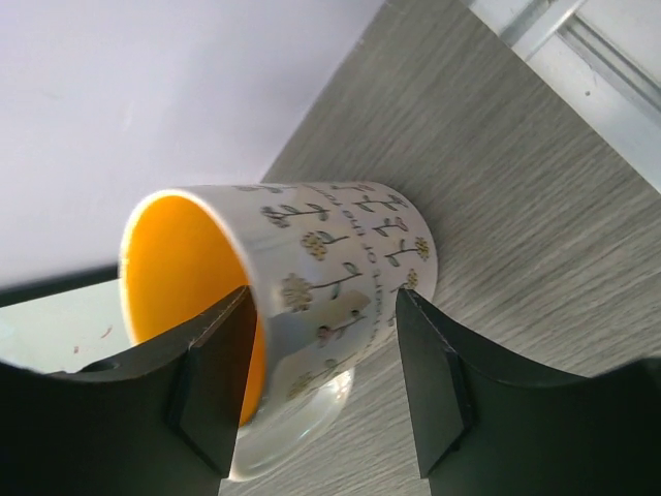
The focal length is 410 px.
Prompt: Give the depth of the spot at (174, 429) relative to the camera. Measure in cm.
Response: 7.4 centimeters

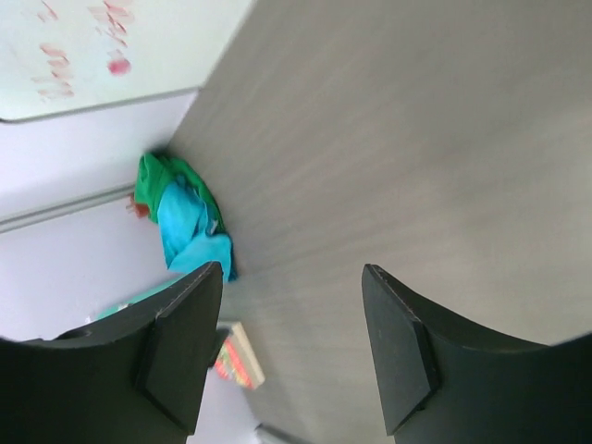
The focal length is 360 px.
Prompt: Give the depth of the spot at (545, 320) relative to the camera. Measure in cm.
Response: 30.5 centimeters

